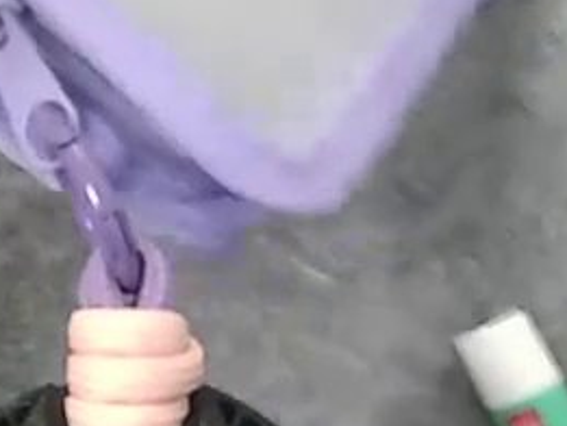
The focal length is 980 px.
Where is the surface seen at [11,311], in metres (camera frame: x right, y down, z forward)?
(-0.075, 0.027, 0.265)

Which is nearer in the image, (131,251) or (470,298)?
(131,251)

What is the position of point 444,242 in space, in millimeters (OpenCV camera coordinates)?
(45, 8, 281)

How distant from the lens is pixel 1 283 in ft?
0.873

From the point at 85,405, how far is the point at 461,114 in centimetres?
19.1

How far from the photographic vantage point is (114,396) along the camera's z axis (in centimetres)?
12.2

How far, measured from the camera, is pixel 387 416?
269mm

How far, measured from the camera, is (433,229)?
0.282 metres

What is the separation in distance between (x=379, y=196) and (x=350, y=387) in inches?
2.16

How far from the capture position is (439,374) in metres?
0.273

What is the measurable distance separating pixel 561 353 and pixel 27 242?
15.2cm

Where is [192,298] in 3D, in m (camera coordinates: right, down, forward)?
(-0.025, 0.024, 0.271)

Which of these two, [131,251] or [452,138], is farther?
[452,138]

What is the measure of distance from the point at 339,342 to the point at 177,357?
148 millimetres

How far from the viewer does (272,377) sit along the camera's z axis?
0.268 metres

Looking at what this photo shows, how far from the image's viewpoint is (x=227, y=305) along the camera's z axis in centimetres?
27.1

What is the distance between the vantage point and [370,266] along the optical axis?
278 millimetres

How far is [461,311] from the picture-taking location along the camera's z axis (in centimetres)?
27.7

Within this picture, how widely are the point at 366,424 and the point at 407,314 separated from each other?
0.033m

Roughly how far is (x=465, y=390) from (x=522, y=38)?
0.104m
